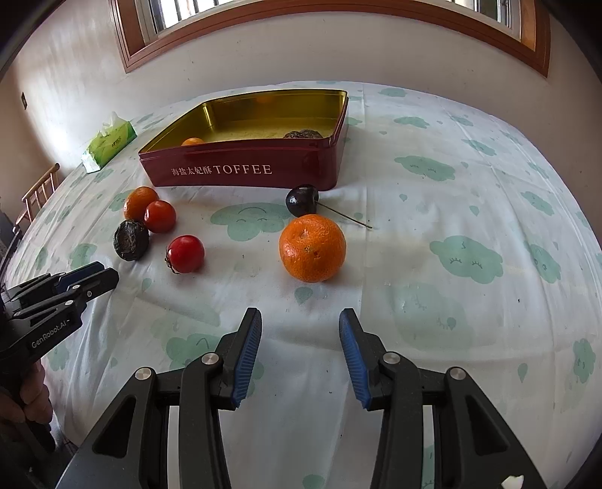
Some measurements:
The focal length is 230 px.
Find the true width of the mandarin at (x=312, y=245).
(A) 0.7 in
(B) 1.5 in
(B)
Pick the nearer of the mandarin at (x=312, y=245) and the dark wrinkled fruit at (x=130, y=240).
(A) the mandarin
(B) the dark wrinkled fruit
(A)
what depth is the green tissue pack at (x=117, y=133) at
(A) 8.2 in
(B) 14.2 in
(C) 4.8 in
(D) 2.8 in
(B)
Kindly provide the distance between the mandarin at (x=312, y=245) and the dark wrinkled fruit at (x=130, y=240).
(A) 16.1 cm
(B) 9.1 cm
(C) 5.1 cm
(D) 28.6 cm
(A)
